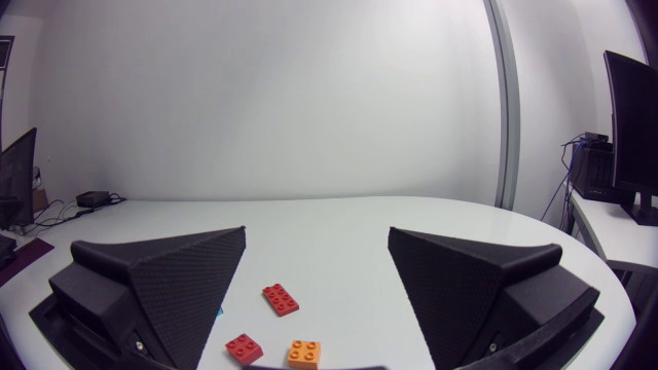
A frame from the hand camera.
At what distance from the camera does point [441, 17] appear? 65.4 cm
I'd like the distance from the camera to point [324, 265]. 40.6 cm
How far does the camera sit from point [204, 289]? 7.2 cm
How far is point [441, 17] located from point [324, 265]? 91.5 cm
Quick one: depth of point [433, 145]? 76.7 cm
